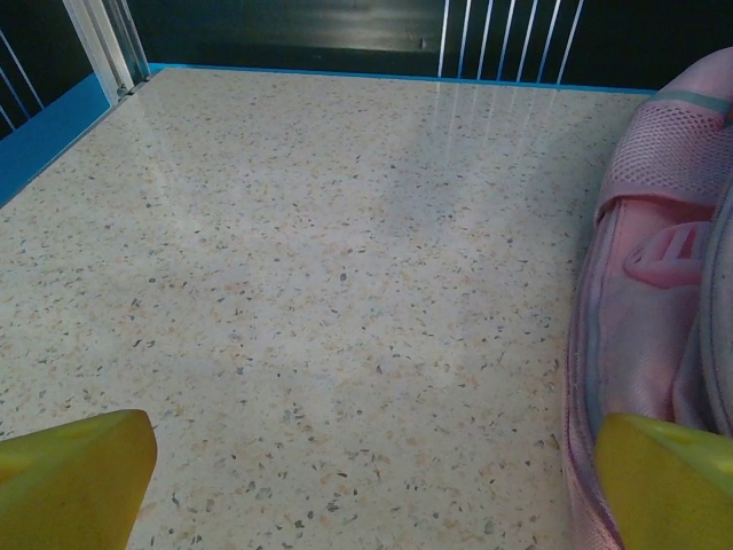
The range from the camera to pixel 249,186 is 11 in.
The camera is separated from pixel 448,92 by 15 in.
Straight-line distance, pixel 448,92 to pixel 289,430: 13 in.
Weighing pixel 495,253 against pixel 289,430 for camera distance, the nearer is pixel 289,430.
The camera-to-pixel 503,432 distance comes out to 7 in.
